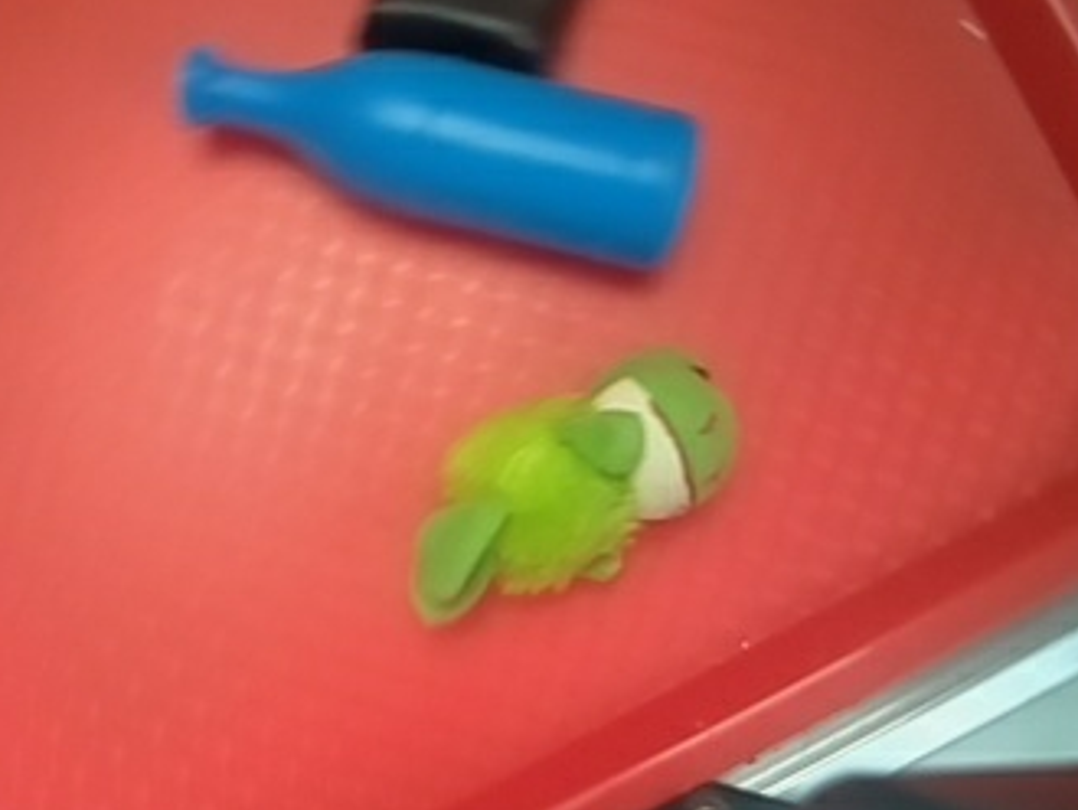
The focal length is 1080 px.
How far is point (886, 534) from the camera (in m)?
0.242
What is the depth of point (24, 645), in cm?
25.9
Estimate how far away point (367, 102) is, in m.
0.219
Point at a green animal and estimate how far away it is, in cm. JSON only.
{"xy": [553, 485], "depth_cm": 20.8}
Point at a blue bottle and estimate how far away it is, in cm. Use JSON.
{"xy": [475, 148], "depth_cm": 21.6}
